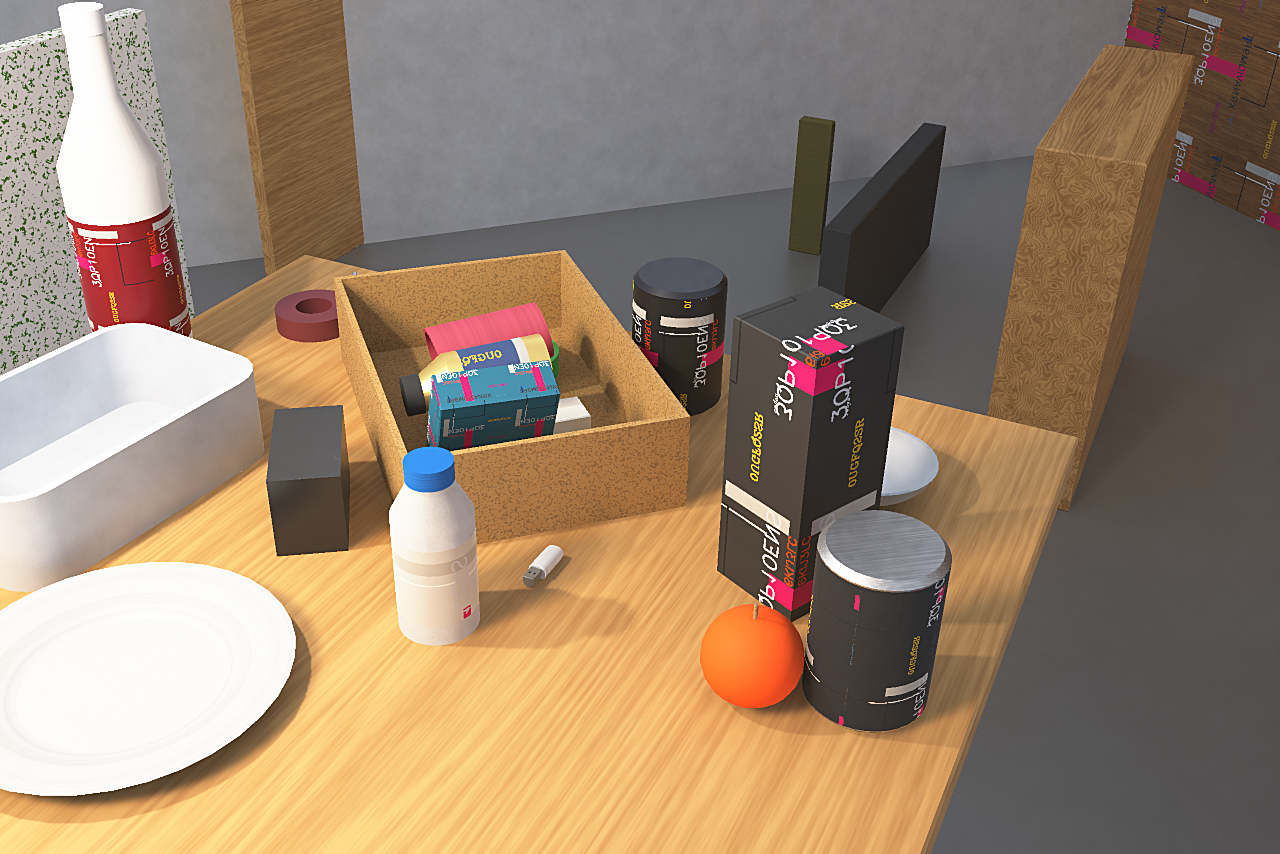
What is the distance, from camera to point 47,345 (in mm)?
1276

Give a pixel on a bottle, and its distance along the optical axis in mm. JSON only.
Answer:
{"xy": [115, 192], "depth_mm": 985}

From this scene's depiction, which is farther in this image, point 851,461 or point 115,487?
point 115,487

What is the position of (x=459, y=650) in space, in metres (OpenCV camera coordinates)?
(-0.111, 0.138, 0.820)

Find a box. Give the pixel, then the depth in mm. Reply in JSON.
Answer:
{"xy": [492, 405], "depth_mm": 898}

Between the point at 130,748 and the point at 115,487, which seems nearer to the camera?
the point at 130,748

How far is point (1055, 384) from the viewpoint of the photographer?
2524mm

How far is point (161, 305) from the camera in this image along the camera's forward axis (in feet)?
3.427

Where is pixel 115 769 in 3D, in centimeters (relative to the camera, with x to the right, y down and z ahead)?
(-28.1, 18.3, 71.3)

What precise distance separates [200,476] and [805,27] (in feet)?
10.768

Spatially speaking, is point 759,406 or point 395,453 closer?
point 759,406

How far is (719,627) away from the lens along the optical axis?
766 mm

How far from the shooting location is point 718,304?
1028mm

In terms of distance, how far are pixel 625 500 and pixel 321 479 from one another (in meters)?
0.210

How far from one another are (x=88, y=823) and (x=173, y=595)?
0.178m

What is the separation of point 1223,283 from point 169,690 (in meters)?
3.420

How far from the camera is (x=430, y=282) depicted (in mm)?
1129

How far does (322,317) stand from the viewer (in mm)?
1164

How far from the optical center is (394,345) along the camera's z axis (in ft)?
3.763
